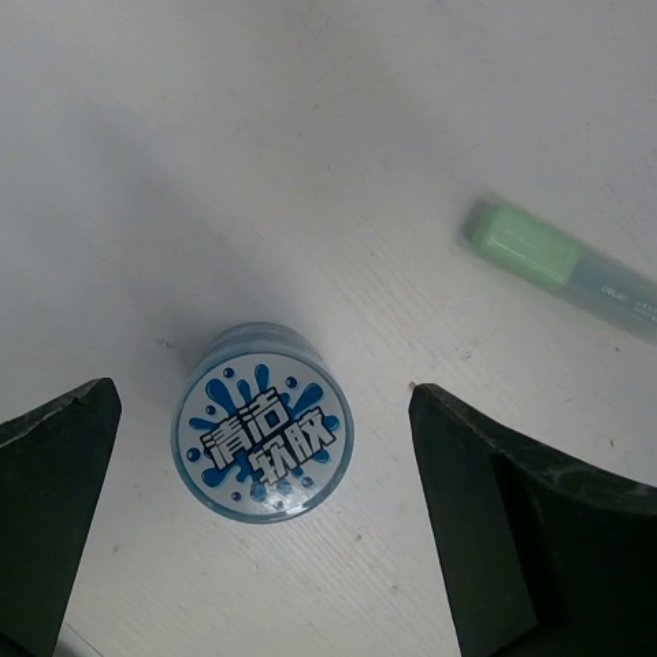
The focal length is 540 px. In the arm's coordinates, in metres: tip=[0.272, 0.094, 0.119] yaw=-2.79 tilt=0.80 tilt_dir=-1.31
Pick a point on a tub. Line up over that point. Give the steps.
Tub: at (264, 438)
Going straight down, the gripper lands at: (257, 376)
Gap right in the image ~ 0.003 m
Gap up in the image ~ -0.021 m
Image right, in the arm's axes = (cos(yaw), sin(yaw)) = (cos(-2.79), sin(-2.79)) = (-0.939, -0.344)
Image up, in the arm's axes = (-sin(yaw), cos(yaw)) = (0.344, -0.939)
Move = gap right * image right + gap up * image up = 0.003 * (-0.939, -0.344) + (-0.021) * (0.344, -0.939) = (-0.010, 0.019) m
New position = tip + move = (0.272, 0.094) + (-0.010, 0.019) = (0.262, 0.113) m
Distance to move = sqrt((-0.010)**2 + 0.019**2) = 0.021 m
Lined up to begin with (within 0.02 m)? 0.021 >= 0.02, so no
